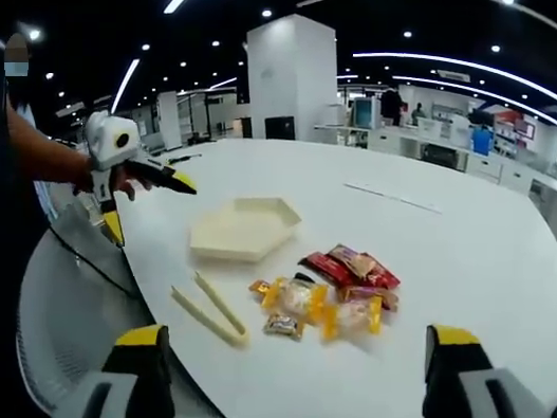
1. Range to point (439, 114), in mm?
Roughly 5070 millimetres.
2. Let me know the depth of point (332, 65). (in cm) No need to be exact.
Roughly 305 centimetres.
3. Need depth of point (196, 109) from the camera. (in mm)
Roughly 5962 millimetres.
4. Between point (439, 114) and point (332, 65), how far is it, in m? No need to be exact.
Roughly 4.50 metres.
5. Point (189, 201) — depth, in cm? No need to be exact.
Roughly 62 centimetres.
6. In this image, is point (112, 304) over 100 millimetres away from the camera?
Yes.
